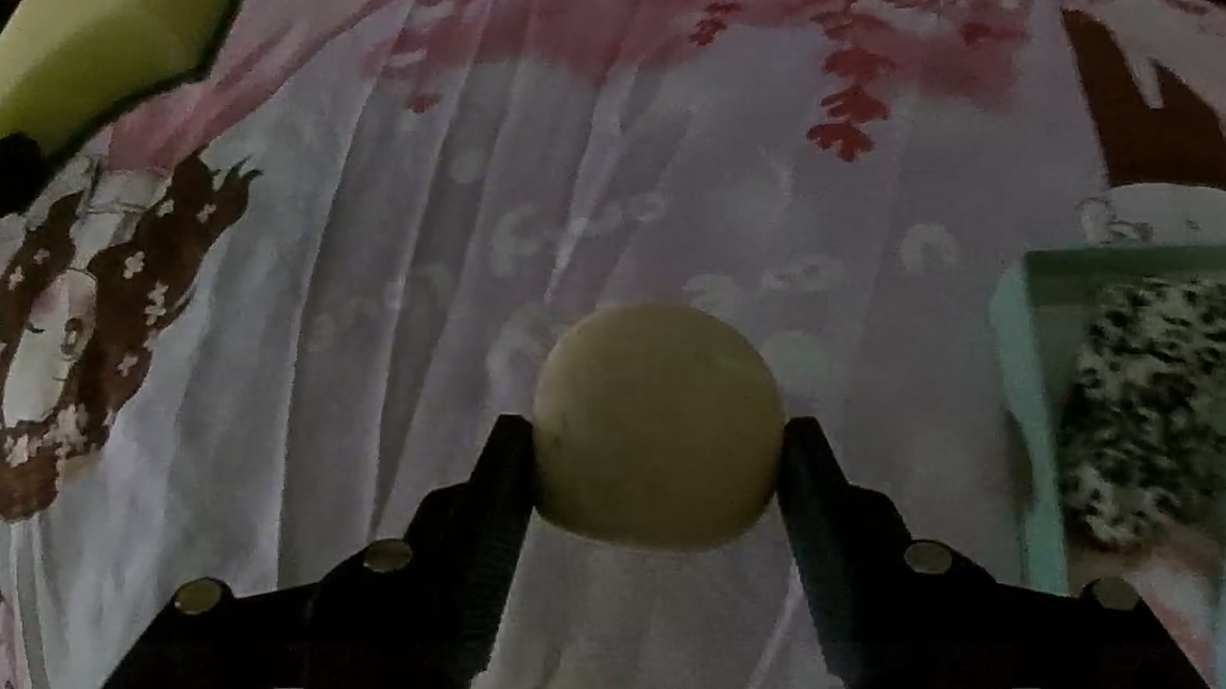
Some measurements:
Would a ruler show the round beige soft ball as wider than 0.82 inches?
Yes
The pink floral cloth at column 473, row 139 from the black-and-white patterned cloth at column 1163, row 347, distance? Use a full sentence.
The Euclidean distance from the pink floral cloth at column 473, row 139 to the black-and-white patterned cloth at column 1163, row 347 measures 9.2 inches.
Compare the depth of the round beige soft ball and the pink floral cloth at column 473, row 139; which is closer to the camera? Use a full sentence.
The round beige soft ball and the pink floral cloth at column 473, row 139 differ in depth, and the closer of them is the round beige soft ball.
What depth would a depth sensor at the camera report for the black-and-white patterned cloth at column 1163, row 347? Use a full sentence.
The distance between the lens and the black-and-white patterned cloth at column 1163, row 347 is 4.8 inches.
